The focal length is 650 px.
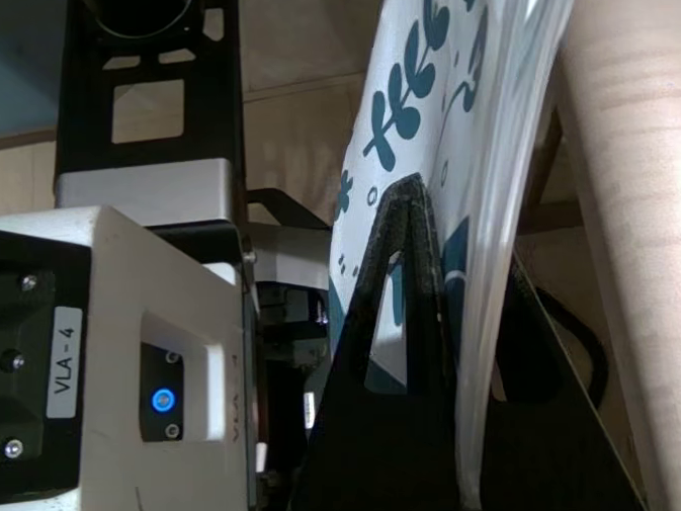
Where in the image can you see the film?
(433,56)

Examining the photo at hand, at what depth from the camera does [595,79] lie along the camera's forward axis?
316mm

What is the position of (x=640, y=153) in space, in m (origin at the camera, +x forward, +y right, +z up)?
(0.295, 0.141, 0.048)

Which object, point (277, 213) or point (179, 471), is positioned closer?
point (179, 471)

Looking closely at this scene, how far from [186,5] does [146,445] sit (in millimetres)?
401

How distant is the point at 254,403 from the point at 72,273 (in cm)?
28.1

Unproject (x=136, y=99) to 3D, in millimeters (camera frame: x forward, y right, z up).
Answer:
(586, -183, 141)

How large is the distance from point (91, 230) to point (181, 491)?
157 millimetres

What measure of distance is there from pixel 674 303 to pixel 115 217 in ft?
0.823

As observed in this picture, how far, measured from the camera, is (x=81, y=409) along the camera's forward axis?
252mm

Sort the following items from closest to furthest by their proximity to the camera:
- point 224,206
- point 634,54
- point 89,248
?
point 89,248 → point 634,54 → point 224,206

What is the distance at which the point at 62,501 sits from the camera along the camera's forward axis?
24.5cm

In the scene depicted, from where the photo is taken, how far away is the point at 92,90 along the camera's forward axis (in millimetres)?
579

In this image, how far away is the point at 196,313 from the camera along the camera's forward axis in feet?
1.344

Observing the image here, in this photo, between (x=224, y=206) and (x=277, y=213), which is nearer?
(x=224, y=206)

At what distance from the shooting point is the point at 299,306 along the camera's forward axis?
0.893 metres

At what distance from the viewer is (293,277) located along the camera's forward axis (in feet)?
2.827

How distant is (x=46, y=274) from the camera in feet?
0.840
